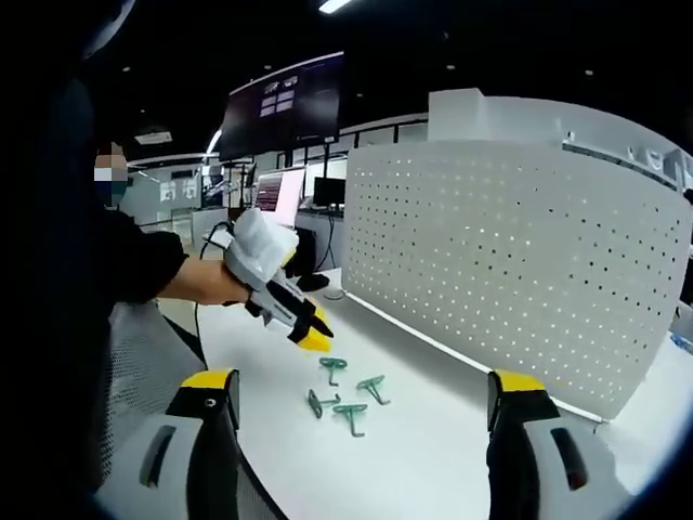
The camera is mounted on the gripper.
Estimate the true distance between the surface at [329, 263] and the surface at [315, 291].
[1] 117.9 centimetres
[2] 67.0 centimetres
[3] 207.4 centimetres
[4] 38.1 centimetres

3

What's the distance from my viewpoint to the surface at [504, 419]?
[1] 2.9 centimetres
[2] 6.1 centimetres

2

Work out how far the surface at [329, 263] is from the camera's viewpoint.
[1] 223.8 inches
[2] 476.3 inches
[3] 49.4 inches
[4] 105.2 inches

4

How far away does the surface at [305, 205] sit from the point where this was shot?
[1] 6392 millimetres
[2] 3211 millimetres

2

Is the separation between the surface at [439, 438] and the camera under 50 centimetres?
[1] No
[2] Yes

2

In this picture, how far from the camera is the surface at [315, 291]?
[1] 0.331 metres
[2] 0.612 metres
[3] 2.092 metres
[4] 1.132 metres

2

